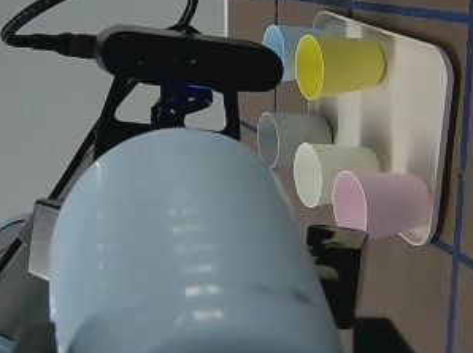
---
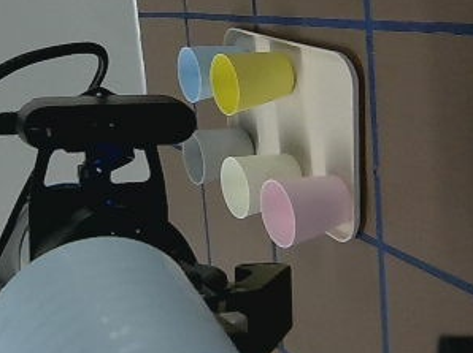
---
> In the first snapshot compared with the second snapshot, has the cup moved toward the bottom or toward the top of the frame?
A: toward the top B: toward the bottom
A
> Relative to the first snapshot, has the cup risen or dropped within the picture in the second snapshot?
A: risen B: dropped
B
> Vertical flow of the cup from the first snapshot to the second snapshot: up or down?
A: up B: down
B
